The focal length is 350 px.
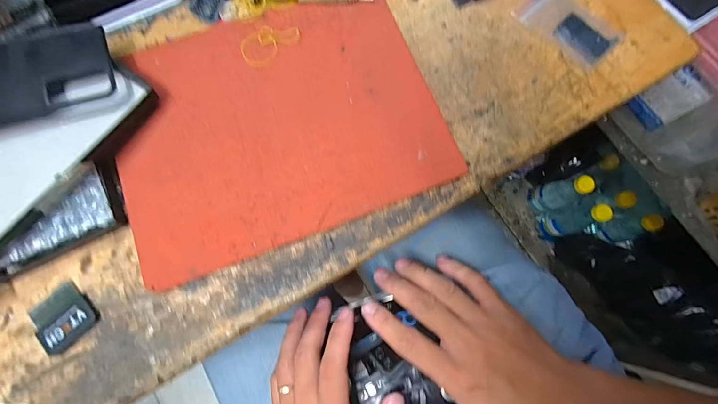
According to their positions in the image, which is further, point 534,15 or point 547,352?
point 534,15

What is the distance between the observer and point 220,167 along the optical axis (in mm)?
268

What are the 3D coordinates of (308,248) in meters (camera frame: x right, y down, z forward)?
(-0.037, 0.034, 0.260)

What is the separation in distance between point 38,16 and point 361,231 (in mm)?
300

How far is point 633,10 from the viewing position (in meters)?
0.296

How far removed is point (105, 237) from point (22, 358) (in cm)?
9.5

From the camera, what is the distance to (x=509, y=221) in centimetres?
83.5

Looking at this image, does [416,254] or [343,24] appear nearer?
[343,24]

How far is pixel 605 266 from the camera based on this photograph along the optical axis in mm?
713

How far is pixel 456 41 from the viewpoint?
0.297m

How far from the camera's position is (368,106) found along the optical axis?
0.279m

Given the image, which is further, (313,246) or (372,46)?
(372,46)

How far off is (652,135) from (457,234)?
284mm

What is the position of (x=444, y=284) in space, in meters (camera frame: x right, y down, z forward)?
(0.069, 0.066, 0.281)

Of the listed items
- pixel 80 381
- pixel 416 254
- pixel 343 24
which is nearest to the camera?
pixel 80 381

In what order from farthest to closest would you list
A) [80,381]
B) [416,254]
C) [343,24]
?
[416,254]
[343,24]
[80,381]

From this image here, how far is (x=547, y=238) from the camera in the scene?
818mm

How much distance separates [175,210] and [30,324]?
0.126 metres

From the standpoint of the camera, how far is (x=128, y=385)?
0.240 m

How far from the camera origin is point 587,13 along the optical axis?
0.974 feet

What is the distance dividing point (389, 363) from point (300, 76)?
24.6 centimetres

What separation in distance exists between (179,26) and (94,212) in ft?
0.563

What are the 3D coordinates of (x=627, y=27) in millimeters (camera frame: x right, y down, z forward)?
(224, -146, 294)
